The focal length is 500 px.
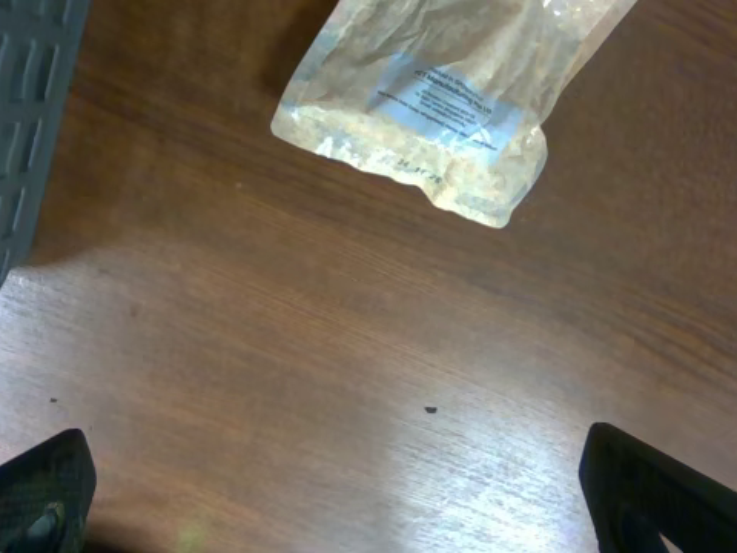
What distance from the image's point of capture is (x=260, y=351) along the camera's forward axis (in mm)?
328

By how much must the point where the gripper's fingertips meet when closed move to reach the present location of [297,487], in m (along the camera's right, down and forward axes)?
(-0.046, 0.120, 0.266)

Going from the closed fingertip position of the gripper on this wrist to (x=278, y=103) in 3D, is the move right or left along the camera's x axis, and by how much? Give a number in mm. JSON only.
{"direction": "left", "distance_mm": 42}

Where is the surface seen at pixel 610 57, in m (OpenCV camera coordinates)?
(0.134, -0.122, 0.283)

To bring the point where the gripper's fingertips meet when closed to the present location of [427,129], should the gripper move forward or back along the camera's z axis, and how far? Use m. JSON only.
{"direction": "forward", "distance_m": 0.160}

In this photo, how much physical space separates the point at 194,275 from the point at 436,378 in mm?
173

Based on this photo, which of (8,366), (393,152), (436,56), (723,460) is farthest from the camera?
(723,460)

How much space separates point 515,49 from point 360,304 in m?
0.168

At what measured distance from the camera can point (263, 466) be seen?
354 mm

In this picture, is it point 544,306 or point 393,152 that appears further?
point 544,306

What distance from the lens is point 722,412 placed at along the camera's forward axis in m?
0.353

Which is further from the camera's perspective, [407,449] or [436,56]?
[407,449]

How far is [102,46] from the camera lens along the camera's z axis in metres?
0.271

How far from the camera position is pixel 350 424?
0.346 m

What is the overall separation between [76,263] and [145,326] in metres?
0.058

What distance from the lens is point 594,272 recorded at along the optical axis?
1.049 ft

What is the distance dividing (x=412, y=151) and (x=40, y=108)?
186 millimetres

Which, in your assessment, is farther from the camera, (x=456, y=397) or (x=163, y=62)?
(x=456, y=397)

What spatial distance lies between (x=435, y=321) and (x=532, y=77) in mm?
153

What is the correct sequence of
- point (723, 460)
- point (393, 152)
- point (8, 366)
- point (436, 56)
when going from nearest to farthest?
1. point (436, 56)
2. point (393, 152)
3. point (8, 366)
4. point (723, 460)

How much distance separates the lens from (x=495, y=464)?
1.181 feet

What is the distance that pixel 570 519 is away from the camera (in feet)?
1.236

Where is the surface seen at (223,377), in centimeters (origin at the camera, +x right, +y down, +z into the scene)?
(-9.9, 6.8, 33.3)

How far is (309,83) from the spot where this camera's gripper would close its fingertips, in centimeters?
21.0

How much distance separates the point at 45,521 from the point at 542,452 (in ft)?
1.118

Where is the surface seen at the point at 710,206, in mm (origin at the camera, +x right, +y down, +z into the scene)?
(206, -42, 310)

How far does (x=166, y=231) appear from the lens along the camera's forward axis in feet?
0.992
